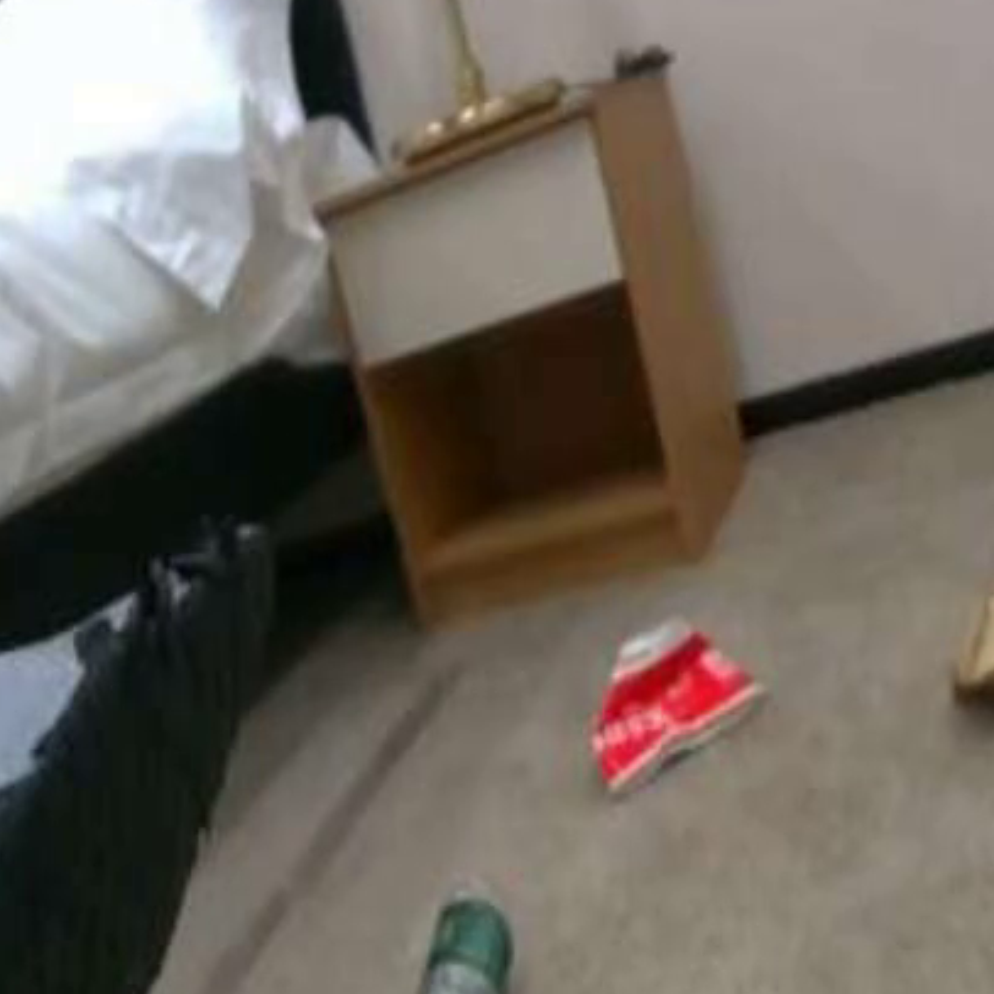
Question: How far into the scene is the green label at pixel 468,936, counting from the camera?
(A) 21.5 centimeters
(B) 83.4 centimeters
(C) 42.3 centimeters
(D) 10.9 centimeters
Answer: B

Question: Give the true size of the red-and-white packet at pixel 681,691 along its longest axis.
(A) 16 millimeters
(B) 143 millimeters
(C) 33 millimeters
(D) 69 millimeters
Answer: B

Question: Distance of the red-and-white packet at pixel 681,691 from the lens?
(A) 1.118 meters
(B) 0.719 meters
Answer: A

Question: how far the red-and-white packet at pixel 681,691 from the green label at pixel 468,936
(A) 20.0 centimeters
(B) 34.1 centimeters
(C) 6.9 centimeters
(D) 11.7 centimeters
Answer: B

